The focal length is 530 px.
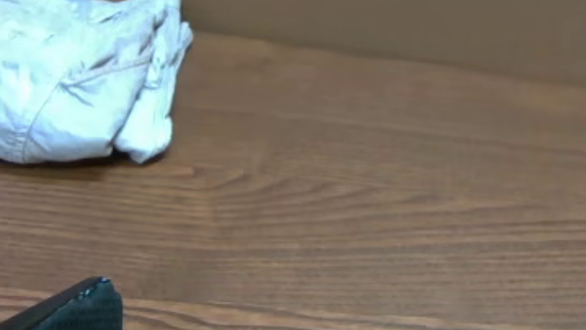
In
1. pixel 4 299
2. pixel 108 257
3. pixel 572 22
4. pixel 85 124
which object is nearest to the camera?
pixel 4 299

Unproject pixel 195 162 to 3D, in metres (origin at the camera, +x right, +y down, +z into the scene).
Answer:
(-0.072, -0.003, 0.417)

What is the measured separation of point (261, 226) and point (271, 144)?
0.098 m

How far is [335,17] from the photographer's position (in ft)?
1.955

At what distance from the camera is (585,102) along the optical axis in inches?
22.37

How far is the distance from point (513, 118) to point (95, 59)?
0.387 metres

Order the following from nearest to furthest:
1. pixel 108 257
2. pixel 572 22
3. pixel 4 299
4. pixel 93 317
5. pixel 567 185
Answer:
pixel 93 317, pixel 4 299, pixel 108 257, pixel 567 185, pixel 572 22

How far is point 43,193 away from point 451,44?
17.38 inches

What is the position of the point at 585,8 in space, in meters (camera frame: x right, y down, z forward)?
(0.334, -0.178, 0.552)

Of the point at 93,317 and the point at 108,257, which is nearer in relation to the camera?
the point at 93,317

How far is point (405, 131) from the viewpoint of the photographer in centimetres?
47.9

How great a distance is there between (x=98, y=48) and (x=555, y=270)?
0.370 m

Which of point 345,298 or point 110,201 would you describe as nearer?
point 345,298

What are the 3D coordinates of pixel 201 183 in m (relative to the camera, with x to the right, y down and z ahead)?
(-0.064, 0.013, 0.398)

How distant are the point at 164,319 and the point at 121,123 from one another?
152mm

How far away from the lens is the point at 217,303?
31.2cm

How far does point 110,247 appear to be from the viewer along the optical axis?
0.342 metres

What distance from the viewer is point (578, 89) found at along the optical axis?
0.597 m

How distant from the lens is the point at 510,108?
1.756 ft

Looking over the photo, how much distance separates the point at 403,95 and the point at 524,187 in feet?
0.545

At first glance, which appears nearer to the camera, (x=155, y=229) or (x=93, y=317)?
(x=93, y=317)

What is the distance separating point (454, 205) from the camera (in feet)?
1.307

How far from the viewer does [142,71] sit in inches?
17.21
